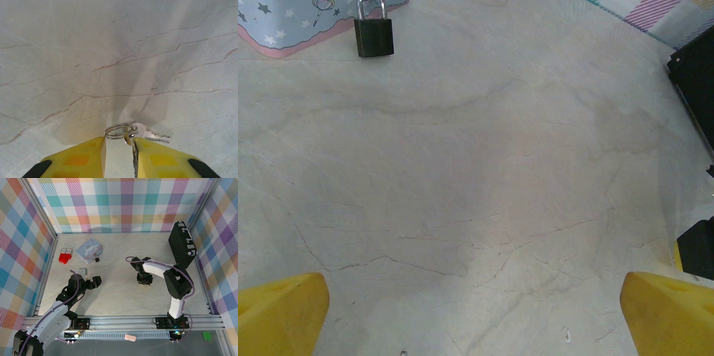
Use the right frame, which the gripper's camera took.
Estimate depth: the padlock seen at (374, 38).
239 millimeters
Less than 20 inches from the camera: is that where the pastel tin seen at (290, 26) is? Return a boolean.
True
